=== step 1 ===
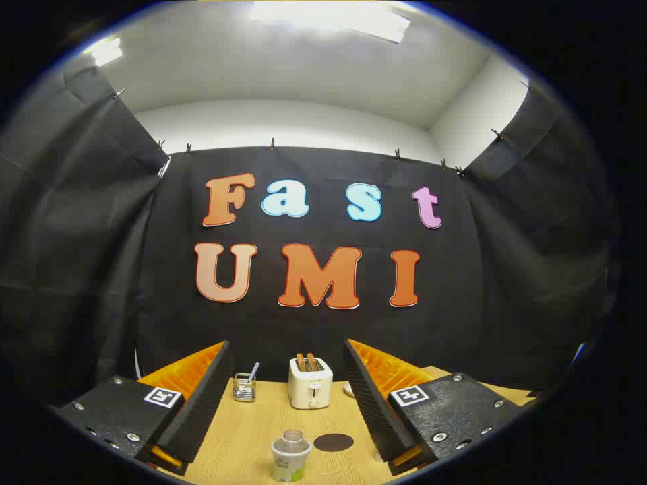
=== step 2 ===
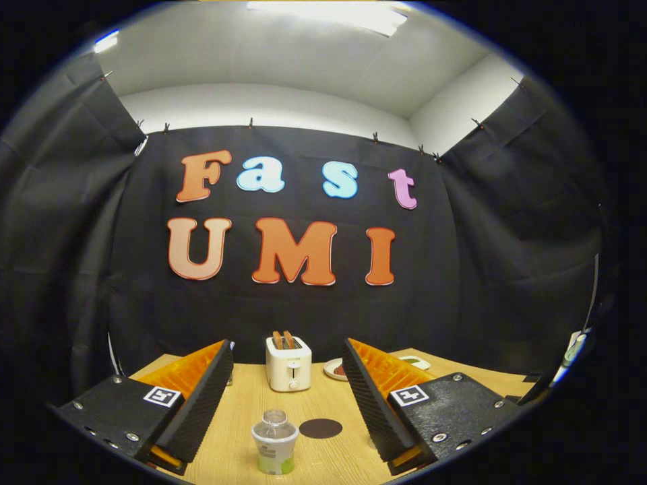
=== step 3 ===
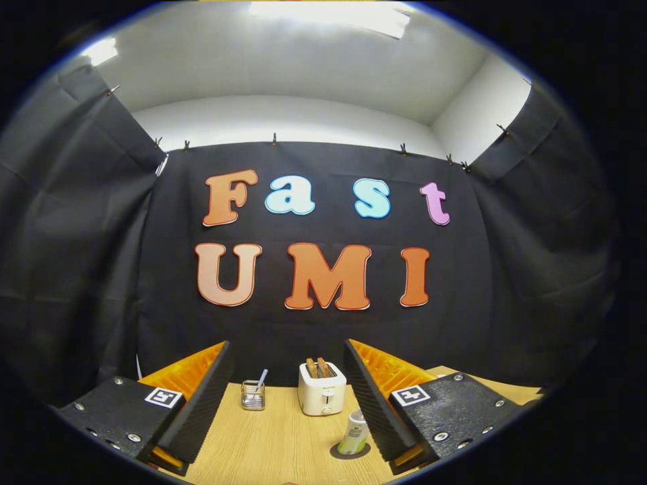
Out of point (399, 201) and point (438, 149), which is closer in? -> Point (399, 201)
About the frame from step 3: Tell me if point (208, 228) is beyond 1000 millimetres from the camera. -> No
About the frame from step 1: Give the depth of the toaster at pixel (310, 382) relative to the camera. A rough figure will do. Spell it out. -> Four hundred eighty-eight millimetres
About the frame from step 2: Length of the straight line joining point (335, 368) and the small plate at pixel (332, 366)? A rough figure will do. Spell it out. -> Twenty millimetres
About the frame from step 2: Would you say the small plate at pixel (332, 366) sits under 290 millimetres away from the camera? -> No
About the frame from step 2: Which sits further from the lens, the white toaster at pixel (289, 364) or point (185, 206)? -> Point (185, 206)
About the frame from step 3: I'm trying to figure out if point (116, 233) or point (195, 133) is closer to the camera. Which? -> Point (116, 233)
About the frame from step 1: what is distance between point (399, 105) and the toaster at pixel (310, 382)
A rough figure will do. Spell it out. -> Three thousand one hundred seven millimetres
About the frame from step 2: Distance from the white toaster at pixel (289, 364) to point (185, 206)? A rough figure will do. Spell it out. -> Seven hundred ninety-two millimetres
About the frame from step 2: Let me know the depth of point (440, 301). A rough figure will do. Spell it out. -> One thousand twenty-six millimetres
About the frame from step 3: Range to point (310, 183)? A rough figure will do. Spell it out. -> Nine hundred ninety-eight millimetres
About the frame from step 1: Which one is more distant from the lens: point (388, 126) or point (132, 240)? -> Point (388, 126)
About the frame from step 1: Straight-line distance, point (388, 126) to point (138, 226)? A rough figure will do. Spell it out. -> Two thousand seven hundred thirty-two millimetres
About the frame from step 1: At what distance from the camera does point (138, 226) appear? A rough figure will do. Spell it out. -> Seven hundred sixty millimetres
